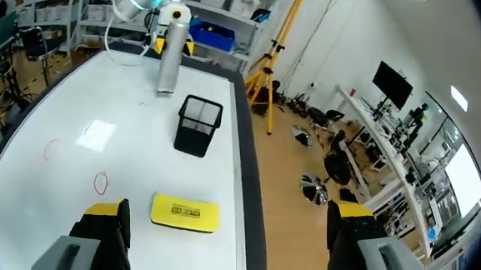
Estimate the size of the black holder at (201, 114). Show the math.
Actual span ~ 12.1 cm
Edge pixels: (187, 153), (205, 99)
Apparent span = sqrt((205 - 187)**2 + (153 - 99)**2) = 57 px
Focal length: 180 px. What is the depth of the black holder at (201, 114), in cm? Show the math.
Depth = focal length * actual span / apparent span = 180 * 12.1 / 57 = 38.2 cm
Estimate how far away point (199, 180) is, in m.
0.332
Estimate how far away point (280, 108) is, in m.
2.490
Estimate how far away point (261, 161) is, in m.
1.568
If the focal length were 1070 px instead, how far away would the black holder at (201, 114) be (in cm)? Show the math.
Depth = focal length * actual span / apparent span = 1070 * 12.1 / 57 = 227.1 cm
